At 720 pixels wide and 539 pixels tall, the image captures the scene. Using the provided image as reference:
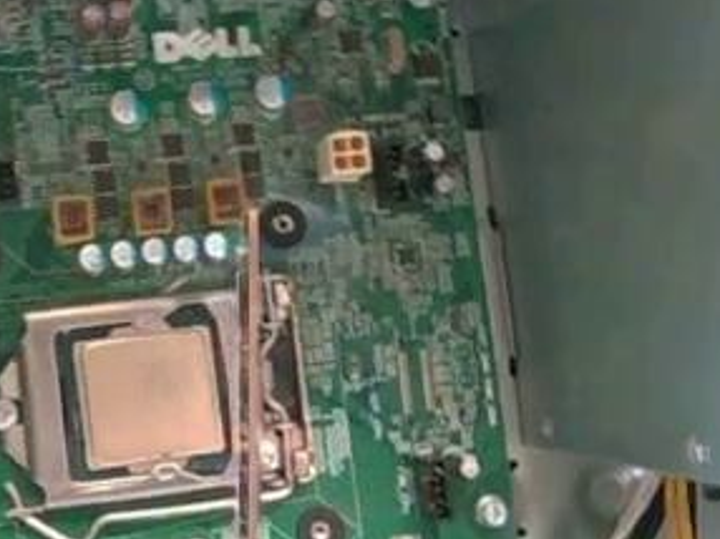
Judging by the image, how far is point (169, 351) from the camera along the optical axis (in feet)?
0.76

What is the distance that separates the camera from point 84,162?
23.4 centimetres

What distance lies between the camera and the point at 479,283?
26.1 cm

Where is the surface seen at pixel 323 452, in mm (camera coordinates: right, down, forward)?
(-9, 44, 245)

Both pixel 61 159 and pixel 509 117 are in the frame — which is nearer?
pixel 61 159

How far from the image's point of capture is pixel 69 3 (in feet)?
0.77

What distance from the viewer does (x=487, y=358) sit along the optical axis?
25.9 centimetres

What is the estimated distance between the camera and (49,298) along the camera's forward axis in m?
0.23

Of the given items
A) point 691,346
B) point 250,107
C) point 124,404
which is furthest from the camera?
point 250,107

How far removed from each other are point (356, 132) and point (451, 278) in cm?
4.4

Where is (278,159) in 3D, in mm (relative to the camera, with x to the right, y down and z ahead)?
(-21, -27, 248)

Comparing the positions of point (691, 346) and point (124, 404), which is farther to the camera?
point (124, 404)

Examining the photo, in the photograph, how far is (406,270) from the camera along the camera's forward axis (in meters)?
0.26

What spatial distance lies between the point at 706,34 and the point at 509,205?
0.09 metres

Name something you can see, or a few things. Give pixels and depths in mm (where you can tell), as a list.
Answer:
- CPU socket [144, 394]: 228 mm
- ram [255, 416]

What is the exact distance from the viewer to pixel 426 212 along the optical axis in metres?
0.26

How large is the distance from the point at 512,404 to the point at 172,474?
9.3 centimetres

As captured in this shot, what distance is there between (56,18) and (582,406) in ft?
0.51
